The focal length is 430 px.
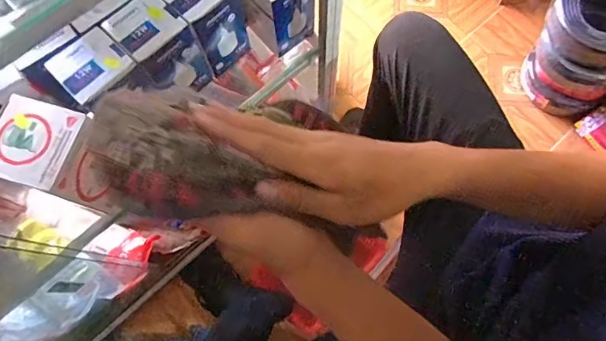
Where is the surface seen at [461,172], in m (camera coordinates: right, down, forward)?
(0.132, 0.001, 0.344)

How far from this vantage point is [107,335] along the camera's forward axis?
95.2 cm

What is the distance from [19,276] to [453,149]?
604 mm

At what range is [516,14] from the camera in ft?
4.144

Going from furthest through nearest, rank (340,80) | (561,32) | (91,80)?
(340,80), (561,32), (91,80)

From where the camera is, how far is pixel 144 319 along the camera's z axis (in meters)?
0.988

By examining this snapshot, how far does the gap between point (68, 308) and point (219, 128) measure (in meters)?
0.737

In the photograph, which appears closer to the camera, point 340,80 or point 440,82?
point 440,82

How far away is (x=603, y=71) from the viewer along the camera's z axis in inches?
36.91

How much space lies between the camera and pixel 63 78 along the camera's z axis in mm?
555

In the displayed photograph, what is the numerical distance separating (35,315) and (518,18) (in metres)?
1.451

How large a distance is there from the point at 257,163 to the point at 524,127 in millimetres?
1109

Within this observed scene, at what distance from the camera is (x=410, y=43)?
2.109 ft

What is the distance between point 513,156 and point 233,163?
249 millimetres

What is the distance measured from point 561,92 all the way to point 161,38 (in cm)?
101.6

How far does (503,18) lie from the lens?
49.78 inches

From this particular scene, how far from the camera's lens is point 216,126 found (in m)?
0.289

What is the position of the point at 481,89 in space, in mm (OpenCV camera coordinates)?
(270, -123, 622)

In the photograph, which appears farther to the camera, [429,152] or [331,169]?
[429,152]

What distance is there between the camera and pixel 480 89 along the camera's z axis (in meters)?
0.620

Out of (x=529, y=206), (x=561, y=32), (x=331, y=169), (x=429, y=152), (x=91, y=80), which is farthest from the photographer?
(x=561, y=32)

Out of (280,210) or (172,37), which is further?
(172,37)

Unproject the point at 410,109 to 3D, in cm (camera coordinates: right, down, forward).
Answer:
(16.0, -9.1, 61.9)
